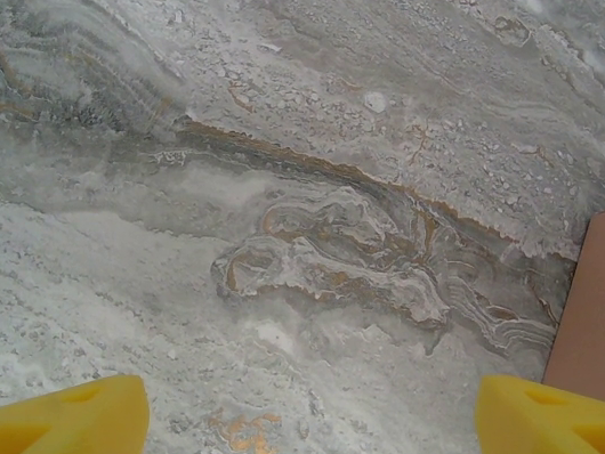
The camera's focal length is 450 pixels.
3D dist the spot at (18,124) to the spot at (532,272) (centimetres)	23.3
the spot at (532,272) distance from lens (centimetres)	21.5
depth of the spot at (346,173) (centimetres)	20.0
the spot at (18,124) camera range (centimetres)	17.1
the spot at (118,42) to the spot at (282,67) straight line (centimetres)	7.0
